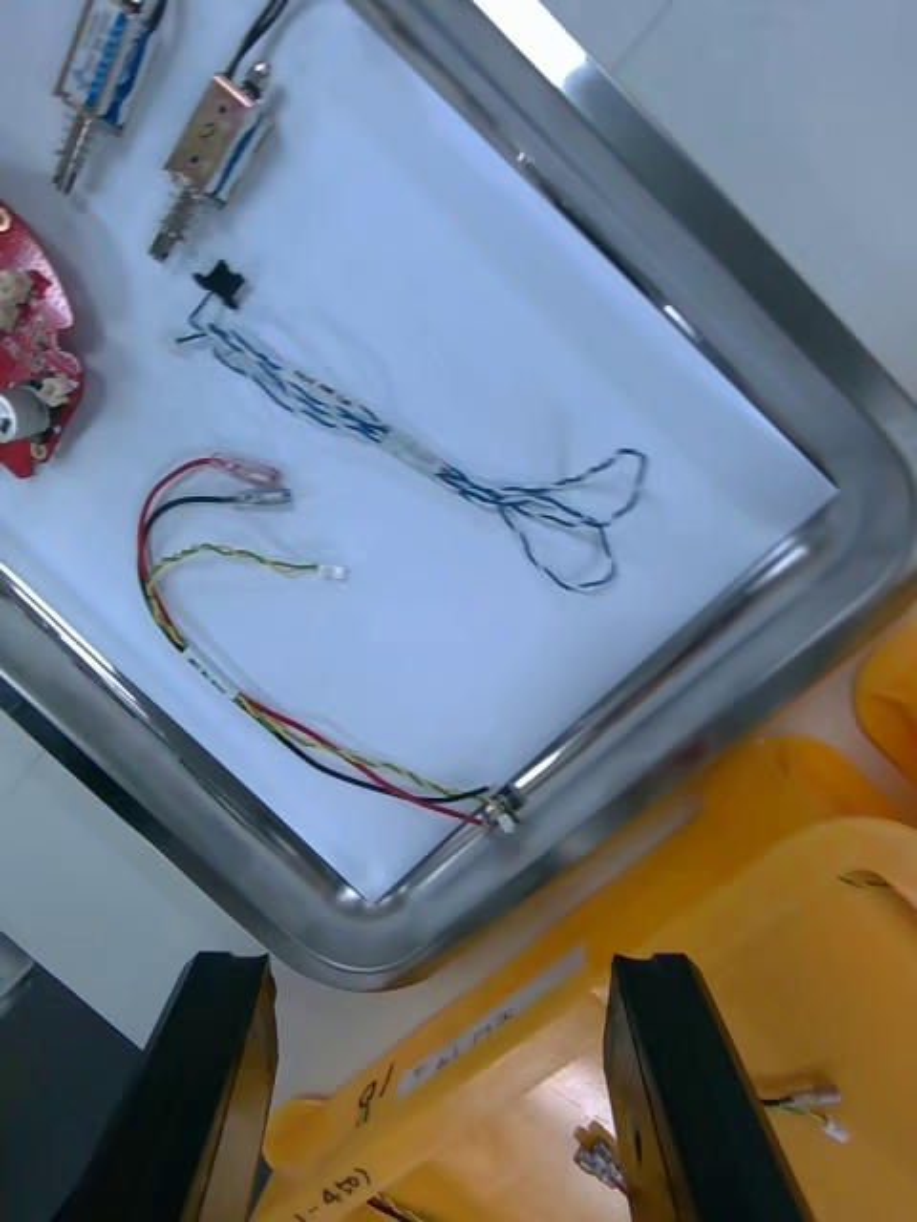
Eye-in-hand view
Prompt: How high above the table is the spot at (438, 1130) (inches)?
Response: approximately 2.6 inches

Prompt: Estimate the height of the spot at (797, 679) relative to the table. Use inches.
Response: approximately 1.1 inches

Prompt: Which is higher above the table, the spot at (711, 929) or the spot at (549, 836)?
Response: the spot at (711, 929)

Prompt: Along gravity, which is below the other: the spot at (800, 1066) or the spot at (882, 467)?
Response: the spot at (800, 1066)

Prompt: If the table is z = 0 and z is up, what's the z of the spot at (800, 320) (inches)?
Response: approximately 1.1 inches

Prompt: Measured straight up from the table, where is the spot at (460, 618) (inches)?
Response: approximately 0.0 inches

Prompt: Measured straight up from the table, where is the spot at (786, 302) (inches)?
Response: approximately 1.1 inches

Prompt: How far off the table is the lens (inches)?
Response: approximately 9.3 inches

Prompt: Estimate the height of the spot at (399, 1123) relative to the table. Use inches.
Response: approximately 2.5 inches

